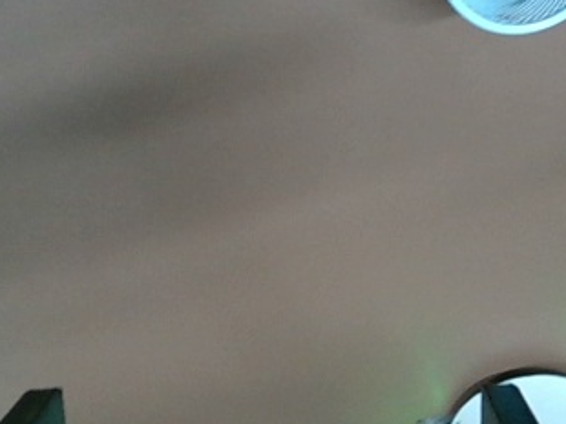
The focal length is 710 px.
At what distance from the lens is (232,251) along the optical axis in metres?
0.577

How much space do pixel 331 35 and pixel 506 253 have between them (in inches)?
9.59

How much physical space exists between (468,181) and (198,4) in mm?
242

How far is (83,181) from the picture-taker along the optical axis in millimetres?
536

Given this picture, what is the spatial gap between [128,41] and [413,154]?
0.219 meters

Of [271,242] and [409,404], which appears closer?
[271,242]

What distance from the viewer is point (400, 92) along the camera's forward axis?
0.490m

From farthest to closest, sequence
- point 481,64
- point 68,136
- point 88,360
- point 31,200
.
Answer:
1. point 88,360
2. point 31,200
3. point 68,136
4. point 481,64

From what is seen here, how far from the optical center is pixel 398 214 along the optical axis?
21.86 inches

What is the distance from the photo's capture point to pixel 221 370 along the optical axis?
2.167 feet

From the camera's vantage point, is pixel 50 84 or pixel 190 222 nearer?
pixel 50 84

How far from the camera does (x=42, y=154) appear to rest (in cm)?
52.1

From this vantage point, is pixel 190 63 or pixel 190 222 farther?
pixel 190 222

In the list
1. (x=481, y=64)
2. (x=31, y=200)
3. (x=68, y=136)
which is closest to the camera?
(x=481, y=64)

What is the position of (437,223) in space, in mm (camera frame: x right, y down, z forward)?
(123, 9, 560)

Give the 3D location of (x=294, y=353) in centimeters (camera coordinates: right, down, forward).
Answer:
(1.1, 12.5, 64.8)

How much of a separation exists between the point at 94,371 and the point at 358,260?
265 millimetres

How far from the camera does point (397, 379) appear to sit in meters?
0.670

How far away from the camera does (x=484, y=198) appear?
0.545 m

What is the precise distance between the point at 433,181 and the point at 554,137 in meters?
0.095

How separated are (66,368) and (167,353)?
0.303ft

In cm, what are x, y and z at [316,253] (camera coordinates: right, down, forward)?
(2.8, 3.2, 57.8)

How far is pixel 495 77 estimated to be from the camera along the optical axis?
0.482 meters
